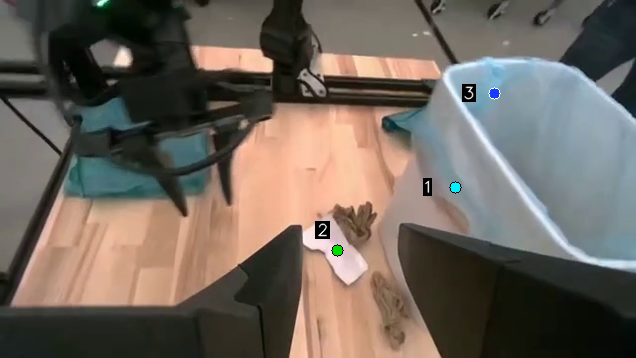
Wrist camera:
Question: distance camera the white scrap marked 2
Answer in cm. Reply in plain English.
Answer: In this image, the depth of the white scrap marked 2 is roughly 49.4 centimetres.

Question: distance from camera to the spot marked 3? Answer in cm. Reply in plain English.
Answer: The depth of the spot marked 3 is 35.7 centimetres.

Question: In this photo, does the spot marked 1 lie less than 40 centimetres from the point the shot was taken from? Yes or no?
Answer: Yes.

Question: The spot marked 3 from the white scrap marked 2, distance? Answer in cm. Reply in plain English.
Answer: From the spot marked 3 to the white scrap marked 2 it is 29.7 centimetres.

